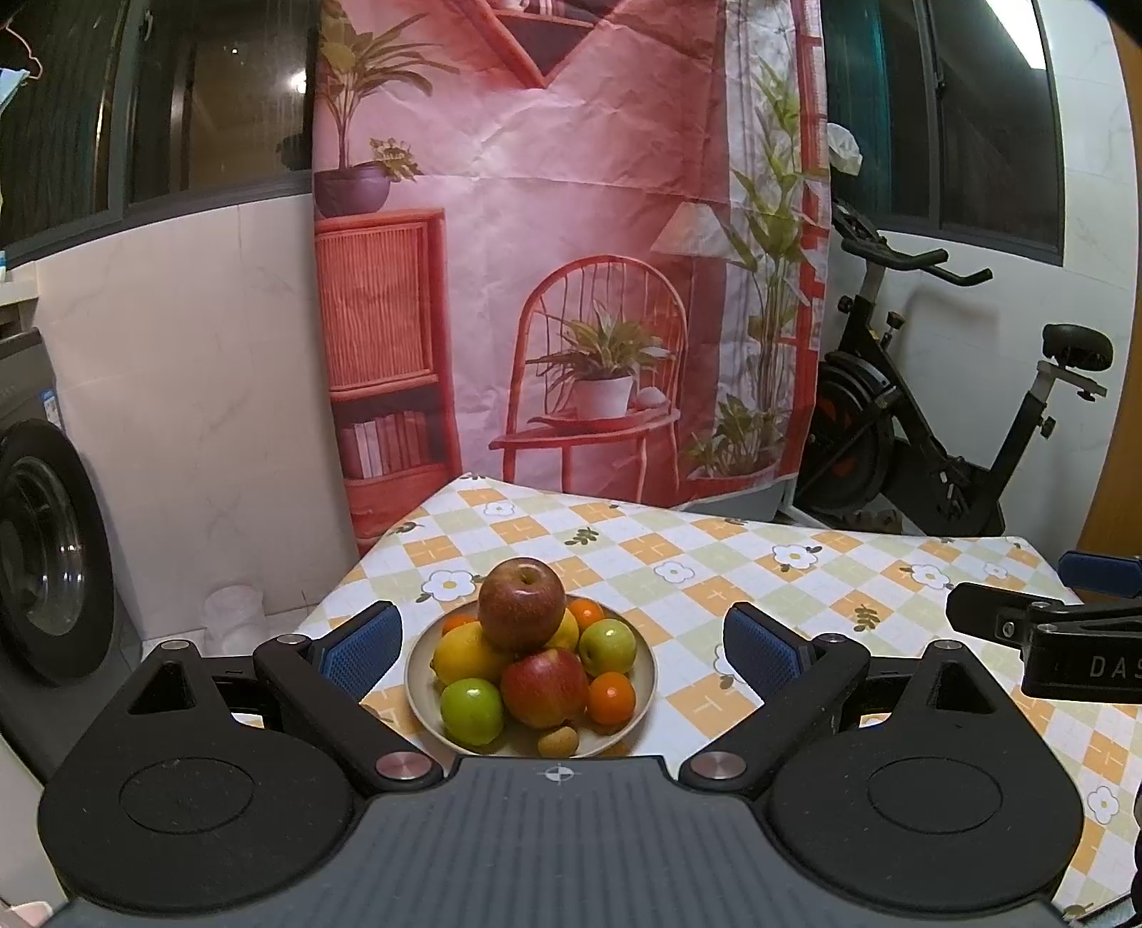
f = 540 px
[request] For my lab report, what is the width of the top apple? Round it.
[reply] around 7 cm
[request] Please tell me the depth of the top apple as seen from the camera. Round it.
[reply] around 35 cm
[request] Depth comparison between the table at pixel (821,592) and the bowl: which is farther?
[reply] the table
